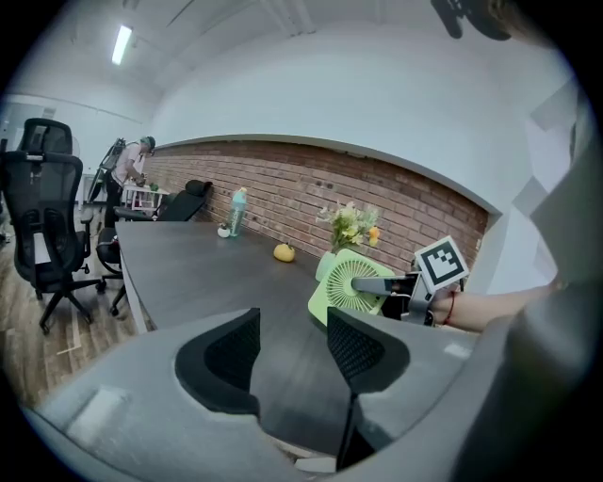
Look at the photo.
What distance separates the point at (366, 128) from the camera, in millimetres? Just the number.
614

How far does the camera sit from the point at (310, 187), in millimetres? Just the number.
885

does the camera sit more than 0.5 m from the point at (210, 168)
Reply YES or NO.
YES

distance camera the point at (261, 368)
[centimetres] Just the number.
17.6

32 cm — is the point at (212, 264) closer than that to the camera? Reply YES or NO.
NO

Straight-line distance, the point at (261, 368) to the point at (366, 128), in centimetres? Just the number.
101.1

